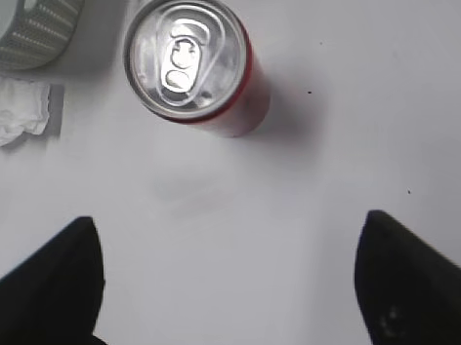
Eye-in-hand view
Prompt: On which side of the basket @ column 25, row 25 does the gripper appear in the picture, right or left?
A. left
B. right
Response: B

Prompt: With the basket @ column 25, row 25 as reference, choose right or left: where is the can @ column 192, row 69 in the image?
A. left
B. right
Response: B

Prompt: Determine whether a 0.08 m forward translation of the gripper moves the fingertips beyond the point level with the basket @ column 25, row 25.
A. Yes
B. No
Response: B

